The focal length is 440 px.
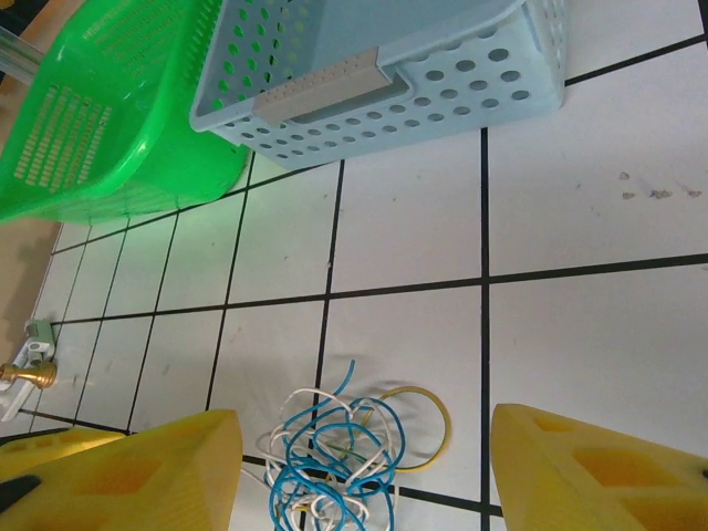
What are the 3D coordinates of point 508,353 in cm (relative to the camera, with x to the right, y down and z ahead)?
(7.0, 3.7, 19.6)

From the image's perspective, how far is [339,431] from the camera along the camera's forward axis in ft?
0.772

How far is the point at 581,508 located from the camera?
57mm

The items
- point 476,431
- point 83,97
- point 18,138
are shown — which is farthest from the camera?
point 83,97

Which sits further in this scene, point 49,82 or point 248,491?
point 49,82

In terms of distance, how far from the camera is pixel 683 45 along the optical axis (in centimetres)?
19.1

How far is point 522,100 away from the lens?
209 millimetres

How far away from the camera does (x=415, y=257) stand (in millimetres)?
241

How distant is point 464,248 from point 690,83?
0.386 feet

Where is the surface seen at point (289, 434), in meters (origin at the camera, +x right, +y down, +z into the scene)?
(-0.038, 0.096, 0.254)

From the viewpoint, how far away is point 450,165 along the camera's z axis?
0.805ft

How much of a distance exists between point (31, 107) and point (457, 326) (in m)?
0.577

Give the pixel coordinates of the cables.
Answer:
(343,454)

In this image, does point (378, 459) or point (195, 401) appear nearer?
point (378, 459)

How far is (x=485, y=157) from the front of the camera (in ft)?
0.767

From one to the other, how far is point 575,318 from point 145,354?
13.36 inches

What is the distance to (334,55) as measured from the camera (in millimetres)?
338

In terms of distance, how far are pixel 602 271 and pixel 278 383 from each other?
7.50 inches
